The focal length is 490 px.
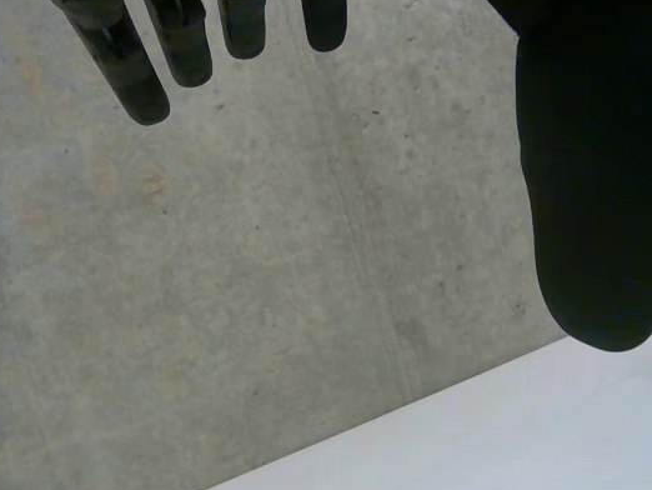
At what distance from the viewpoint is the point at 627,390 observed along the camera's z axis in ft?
1.964

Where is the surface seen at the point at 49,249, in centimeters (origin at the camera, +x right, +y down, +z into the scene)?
(-34.9, 0.6, 62.8)

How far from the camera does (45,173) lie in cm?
62.4

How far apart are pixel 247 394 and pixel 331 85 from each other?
0.447 m

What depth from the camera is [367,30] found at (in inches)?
27.55

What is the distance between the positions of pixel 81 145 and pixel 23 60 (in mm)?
123

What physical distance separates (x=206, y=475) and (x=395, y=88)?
605 millimetres

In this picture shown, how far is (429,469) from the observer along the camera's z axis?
0.568m

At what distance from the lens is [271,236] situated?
682 mm

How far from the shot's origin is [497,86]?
0.743 m

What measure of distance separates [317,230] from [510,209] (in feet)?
1.003

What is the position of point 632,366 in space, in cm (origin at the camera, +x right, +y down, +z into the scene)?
(41.2, 16.4, 64.1)

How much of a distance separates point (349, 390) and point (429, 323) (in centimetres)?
15.4

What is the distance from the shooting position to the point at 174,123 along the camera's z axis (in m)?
0.652

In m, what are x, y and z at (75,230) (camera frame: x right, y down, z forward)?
(-0.319, -0.018, 0.633)

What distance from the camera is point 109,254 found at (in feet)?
2.107

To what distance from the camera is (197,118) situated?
0.658m

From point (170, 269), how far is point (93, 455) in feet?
0.852
